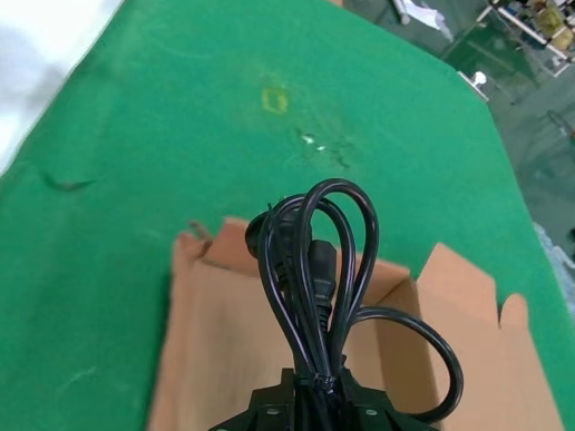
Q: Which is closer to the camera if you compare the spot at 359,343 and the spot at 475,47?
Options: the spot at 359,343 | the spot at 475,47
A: the spot at 359,343
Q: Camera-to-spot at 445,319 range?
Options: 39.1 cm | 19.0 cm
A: 39.1 cm
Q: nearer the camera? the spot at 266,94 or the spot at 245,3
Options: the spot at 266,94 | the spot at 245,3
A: the spot at 266,94
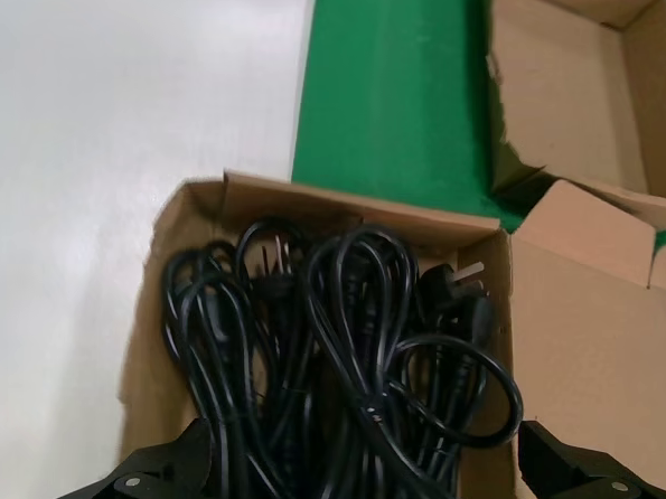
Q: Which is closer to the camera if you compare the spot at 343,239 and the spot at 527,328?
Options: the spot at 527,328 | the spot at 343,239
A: the spot at 343,239
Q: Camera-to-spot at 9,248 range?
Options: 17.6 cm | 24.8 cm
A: 24.8 cm
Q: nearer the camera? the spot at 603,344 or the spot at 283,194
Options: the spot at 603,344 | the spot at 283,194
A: the spot at 283,194
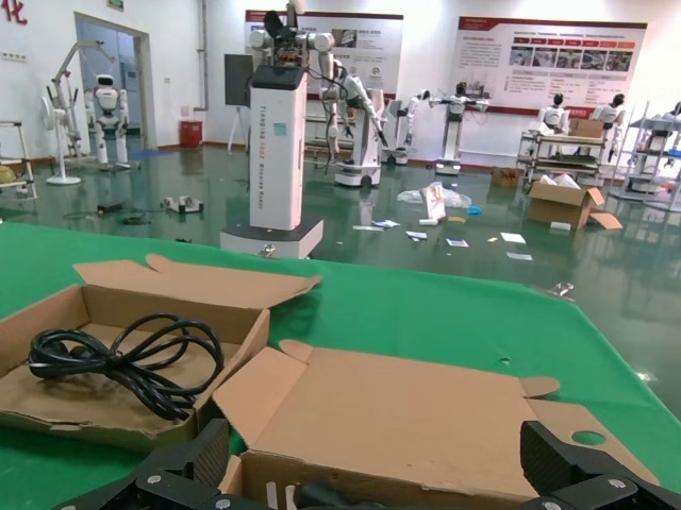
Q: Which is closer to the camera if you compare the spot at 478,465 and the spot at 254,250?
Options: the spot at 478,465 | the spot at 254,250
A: the spot at 478,465
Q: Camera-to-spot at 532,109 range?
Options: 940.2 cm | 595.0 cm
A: 595.0 cm
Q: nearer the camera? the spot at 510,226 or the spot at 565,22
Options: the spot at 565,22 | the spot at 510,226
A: the spot at 510,226
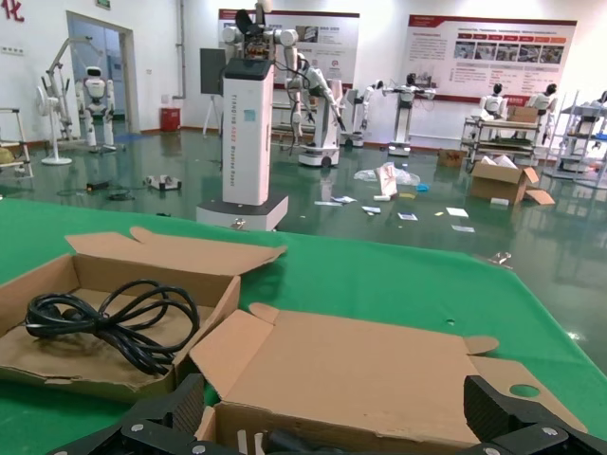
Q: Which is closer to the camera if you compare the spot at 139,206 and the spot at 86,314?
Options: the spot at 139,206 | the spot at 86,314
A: the spot at 86,314
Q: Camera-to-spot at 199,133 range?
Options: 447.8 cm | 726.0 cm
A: 726.0 cm
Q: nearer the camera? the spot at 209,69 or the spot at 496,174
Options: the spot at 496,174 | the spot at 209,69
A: the spot at 496,174
